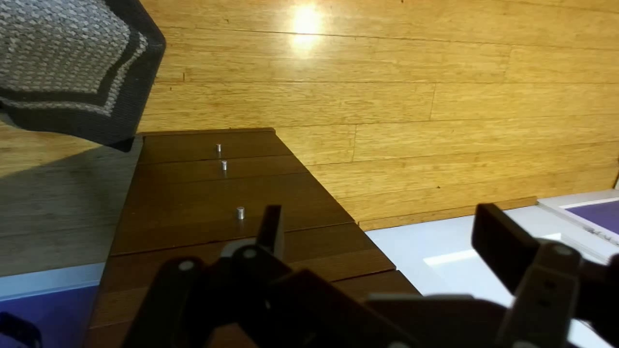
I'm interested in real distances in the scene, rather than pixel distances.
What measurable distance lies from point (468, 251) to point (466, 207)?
0.823ft

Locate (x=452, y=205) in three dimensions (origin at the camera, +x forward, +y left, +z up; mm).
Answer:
(1378, -548, -111)

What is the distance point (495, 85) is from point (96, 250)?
1.387 metres

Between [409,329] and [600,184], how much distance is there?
204.1cm

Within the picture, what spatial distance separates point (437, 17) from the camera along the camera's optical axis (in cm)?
108.4

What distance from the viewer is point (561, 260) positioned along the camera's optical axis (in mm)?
111

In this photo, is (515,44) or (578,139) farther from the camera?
(578,139)

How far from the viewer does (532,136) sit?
4.570ft

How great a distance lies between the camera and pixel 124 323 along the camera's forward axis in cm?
34.8

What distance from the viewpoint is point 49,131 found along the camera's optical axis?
0.852m

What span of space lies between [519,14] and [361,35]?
581 mm

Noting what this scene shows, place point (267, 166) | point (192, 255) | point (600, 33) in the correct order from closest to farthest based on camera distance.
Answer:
point (192, 255), point (267, 166), point (600, 33)

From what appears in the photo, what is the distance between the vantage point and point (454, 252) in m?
1.202

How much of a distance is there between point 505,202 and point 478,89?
52.5cm

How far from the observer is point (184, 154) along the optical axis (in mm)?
801

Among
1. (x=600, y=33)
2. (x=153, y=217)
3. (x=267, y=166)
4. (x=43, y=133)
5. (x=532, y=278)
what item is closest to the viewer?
(x=532, y=278)

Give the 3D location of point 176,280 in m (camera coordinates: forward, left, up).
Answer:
(0.102, 0.039, -0.030)

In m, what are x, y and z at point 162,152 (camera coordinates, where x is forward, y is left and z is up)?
(0.809, 0.340, 0.055)

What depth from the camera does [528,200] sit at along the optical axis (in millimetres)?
1517

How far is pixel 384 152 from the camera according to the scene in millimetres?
1187

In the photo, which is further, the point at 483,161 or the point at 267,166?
the point at 483,161

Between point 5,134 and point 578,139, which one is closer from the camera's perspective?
point 5,134

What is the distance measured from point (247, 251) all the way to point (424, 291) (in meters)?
1.018
